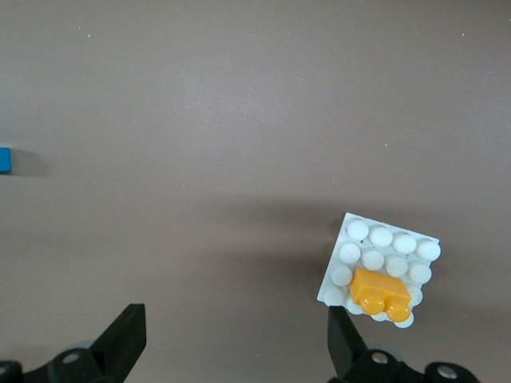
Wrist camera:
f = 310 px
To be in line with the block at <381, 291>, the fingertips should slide 16 centimetres right.
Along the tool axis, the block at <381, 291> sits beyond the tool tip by 20 centimetres.
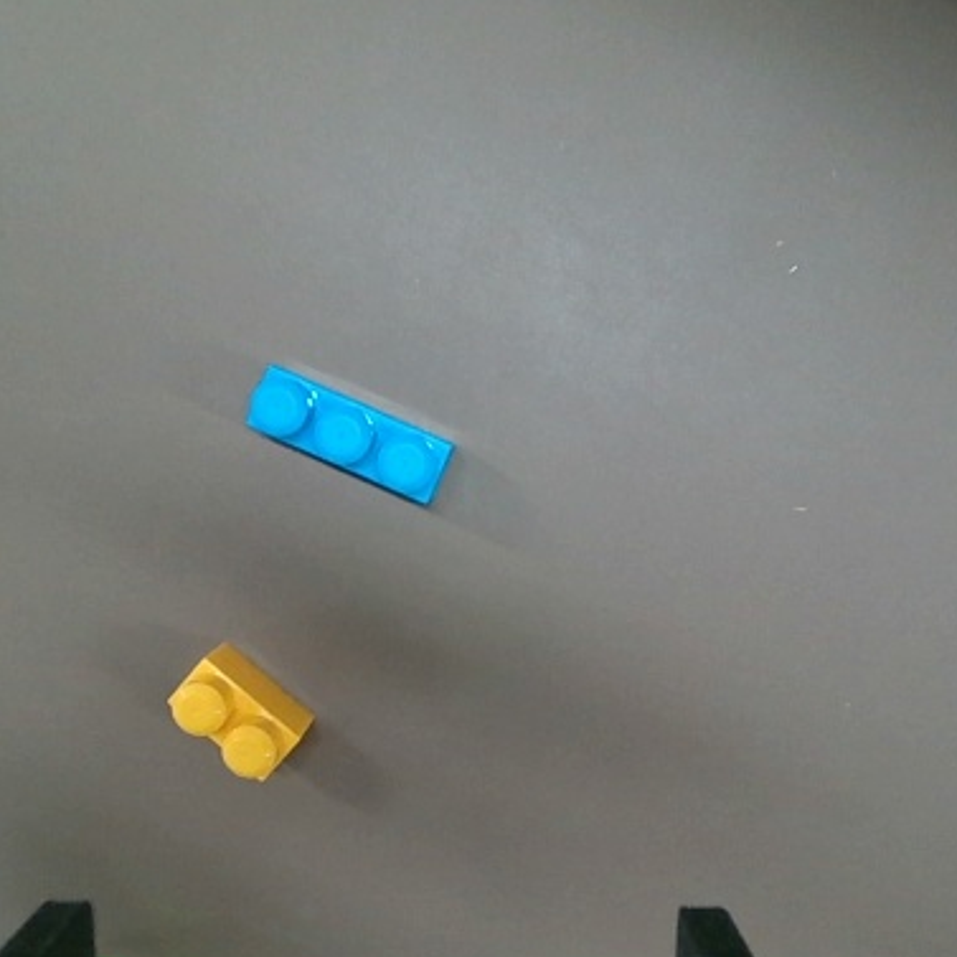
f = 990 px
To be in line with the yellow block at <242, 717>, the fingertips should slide 9 centimetres left.
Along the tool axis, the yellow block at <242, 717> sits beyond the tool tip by 31 centimetres.
